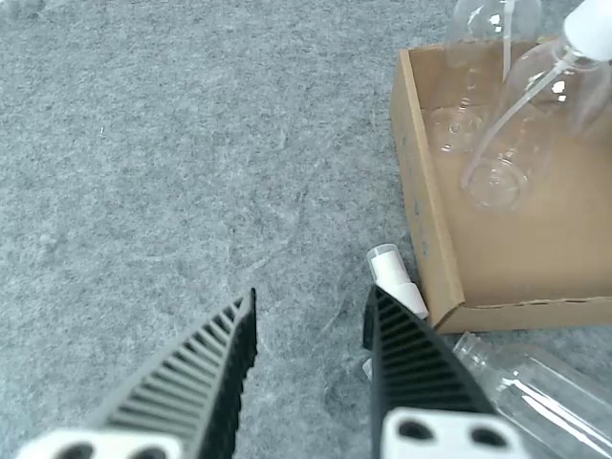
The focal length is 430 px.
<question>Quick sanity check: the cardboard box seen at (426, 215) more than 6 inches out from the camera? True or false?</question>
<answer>True</answer>
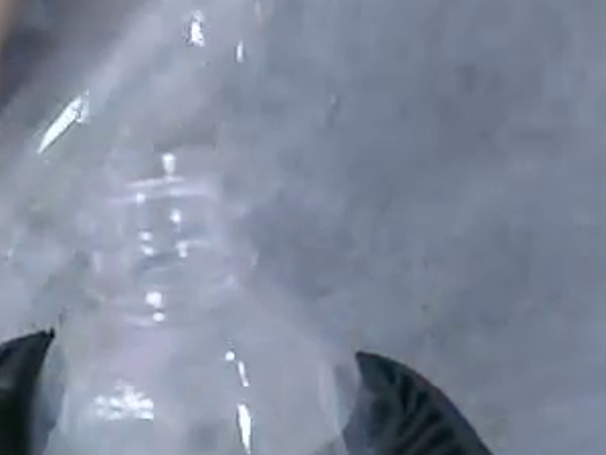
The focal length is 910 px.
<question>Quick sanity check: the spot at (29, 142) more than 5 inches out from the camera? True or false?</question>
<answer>True</answer>
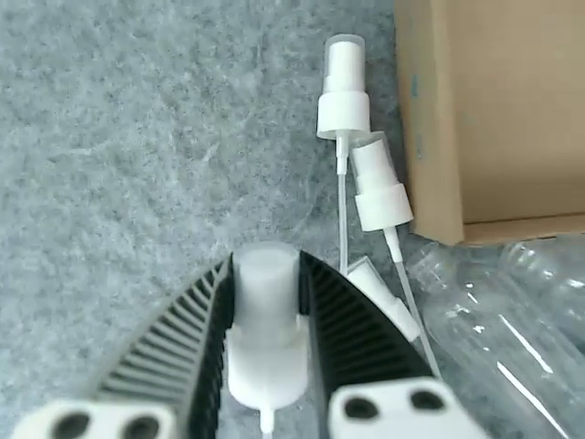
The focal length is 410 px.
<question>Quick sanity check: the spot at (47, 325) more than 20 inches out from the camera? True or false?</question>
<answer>False</answer>
